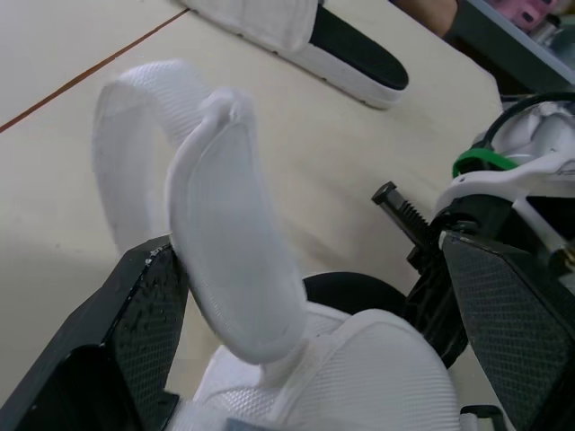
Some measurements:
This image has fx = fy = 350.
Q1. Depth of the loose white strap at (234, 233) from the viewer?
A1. About 7.9 cm

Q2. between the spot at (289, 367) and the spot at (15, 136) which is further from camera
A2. The spot at (15, 136)

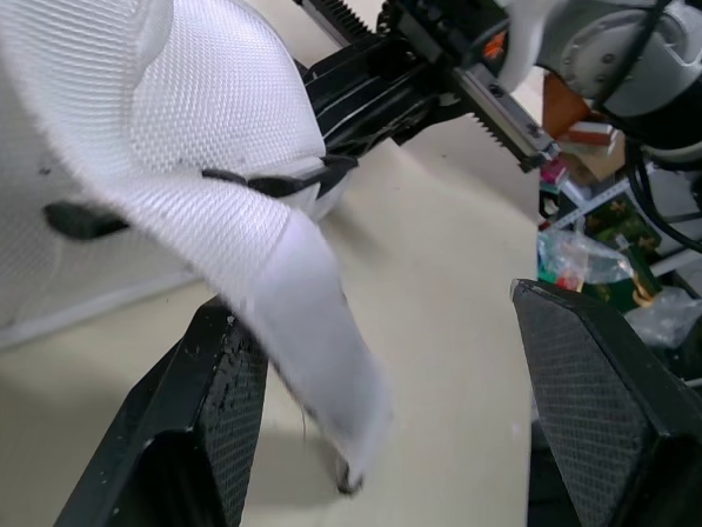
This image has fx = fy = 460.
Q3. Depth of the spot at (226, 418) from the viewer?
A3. About 6.8 cm

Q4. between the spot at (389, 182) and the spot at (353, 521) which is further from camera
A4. The spot at (389, 182)

